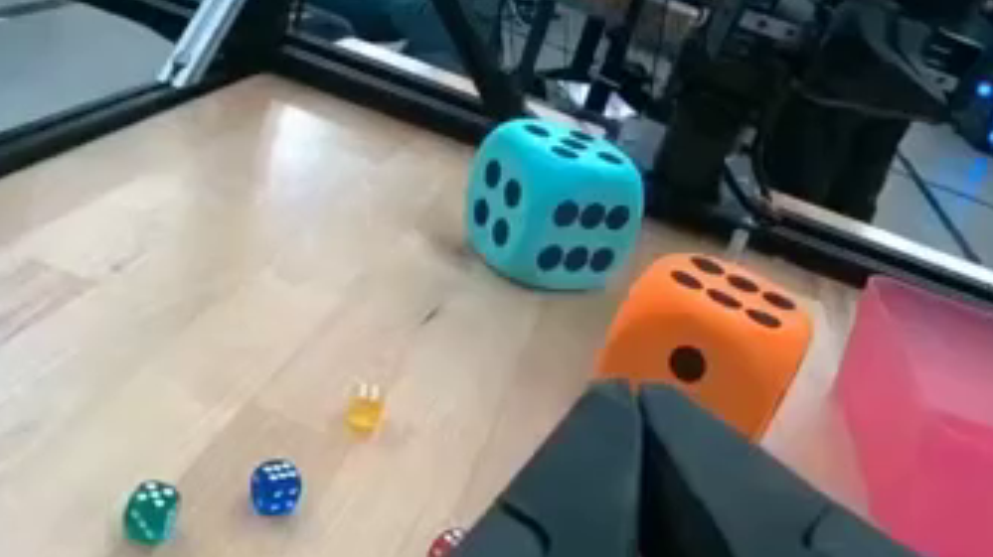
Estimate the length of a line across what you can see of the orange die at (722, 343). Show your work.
Actual span ≈ 8.1 cm
Edge pixels: (624, 303), (795, 373)
Apparent span = sqrt((795 - 624)^2 + (373 - 303)^2) = 185 px
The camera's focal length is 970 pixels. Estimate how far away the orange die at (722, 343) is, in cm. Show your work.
Depth = focal length * actual span / apparent span = 970 * 8.1 / 185 = 42.5 cm
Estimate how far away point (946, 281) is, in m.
0.82
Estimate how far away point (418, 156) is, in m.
0.71
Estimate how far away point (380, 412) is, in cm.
41.0
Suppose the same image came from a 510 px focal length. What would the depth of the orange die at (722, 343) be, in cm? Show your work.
Depth = focal length * actual span / apparent span = 510 * 8.1 / 185 = 22.3 cm
